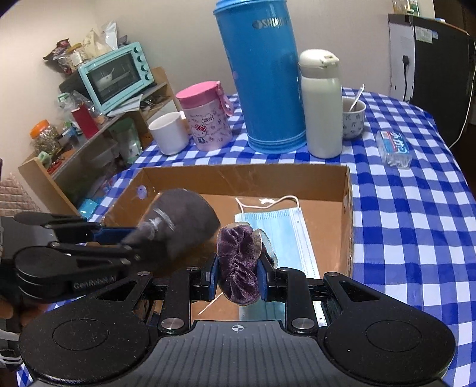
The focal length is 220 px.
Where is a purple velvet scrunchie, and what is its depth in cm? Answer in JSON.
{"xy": [238, 282], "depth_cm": 12.4}
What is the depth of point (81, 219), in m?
0.184
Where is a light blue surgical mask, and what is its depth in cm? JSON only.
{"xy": [285, 229], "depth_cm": 28.4}
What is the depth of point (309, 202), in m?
0.307
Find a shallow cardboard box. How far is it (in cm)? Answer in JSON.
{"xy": [323, 188], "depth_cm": 28.8}
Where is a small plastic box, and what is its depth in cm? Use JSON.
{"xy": [394, 151], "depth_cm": 30.3}
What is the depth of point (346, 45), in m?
0.729
